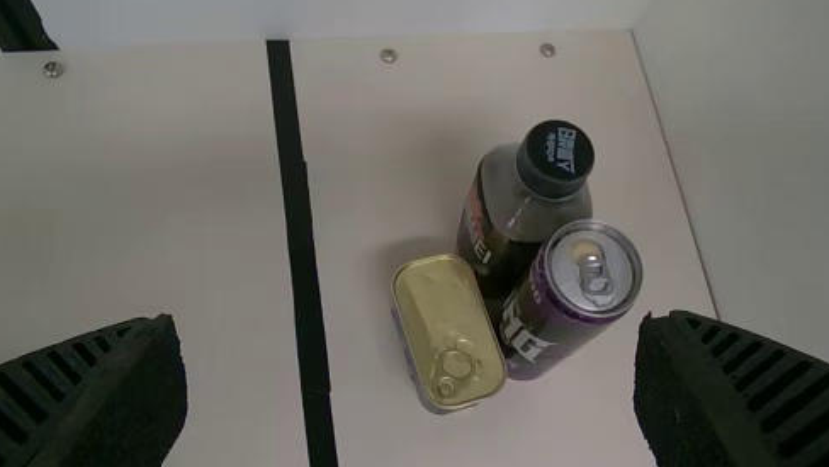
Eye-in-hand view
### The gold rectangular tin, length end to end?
102 mm

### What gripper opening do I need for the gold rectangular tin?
57 mm

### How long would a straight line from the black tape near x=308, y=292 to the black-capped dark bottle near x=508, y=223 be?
170 mm

